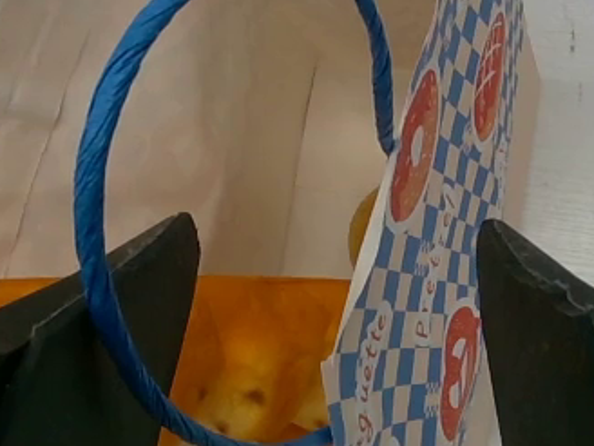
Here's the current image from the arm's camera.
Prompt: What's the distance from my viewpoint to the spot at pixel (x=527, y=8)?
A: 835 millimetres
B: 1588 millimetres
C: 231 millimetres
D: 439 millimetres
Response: D

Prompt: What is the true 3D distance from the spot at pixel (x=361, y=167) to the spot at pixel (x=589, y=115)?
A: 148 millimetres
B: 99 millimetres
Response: A

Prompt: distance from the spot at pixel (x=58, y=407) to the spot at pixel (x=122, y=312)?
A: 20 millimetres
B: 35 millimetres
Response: A

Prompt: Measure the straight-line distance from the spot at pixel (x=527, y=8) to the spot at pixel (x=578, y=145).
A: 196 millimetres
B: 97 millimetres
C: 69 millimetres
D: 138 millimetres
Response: B

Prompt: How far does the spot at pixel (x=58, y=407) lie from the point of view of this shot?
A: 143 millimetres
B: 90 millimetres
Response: B

